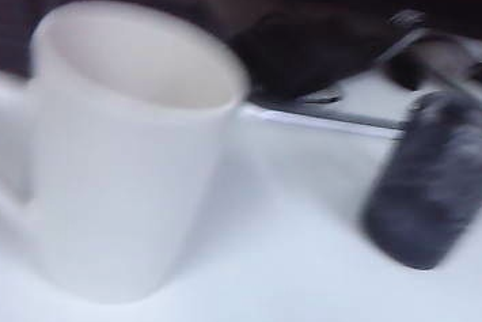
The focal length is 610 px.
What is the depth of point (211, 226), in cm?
38.4
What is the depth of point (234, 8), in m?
0.58
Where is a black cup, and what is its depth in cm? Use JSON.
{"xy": [433, 182], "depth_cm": 37.9}
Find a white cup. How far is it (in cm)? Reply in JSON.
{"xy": [129, 146], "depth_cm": 24.3}
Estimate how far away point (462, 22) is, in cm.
54.9
